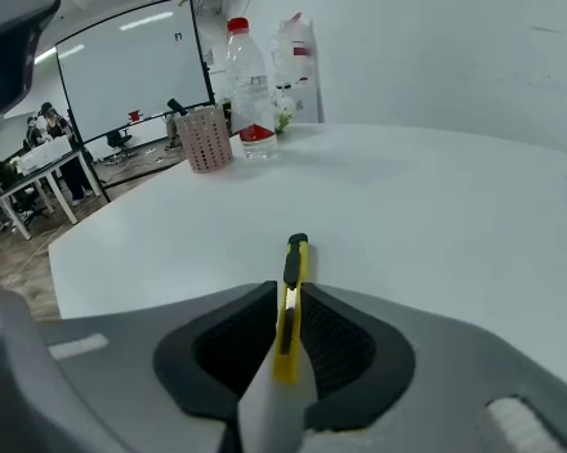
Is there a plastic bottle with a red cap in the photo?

Yes, there is.

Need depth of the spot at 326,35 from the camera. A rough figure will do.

80 cm

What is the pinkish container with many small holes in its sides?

A perforated basket or cup.

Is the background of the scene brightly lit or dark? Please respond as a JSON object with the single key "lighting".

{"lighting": "brightly lit"}

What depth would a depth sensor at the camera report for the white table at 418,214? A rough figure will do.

16 cm

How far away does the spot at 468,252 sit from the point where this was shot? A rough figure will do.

12 cm

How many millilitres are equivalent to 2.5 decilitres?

A volume of 2.5 decilitres is equivalent to 250 millilitres.

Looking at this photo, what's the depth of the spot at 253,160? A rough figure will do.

32 cm

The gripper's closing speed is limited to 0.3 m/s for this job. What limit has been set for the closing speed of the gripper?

The closing speed of the gripper is limited to 0.3 m/s.

